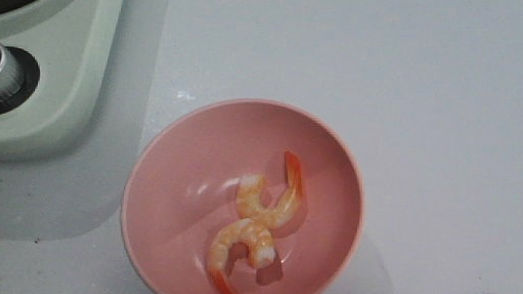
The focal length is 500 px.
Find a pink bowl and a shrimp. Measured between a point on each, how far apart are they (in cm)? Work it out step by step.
Pink bowl: at (180, 190), depth ≈ 31.7 cm
Shrimp: at (249, 232), depth ≈ 31.8 cm
Difference across the image ≈ 5.0 cm
Depth difference = 31.8 - 31.7 = 0.1 cm
Straight-line distance = √(difference across the image² + depth difference²) = √(5.0² + 0.1²) = 5.0 cm
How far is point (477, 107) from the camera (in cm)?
38.0
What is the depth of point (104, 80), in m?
0.384
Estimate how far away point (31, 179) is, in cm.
35.1
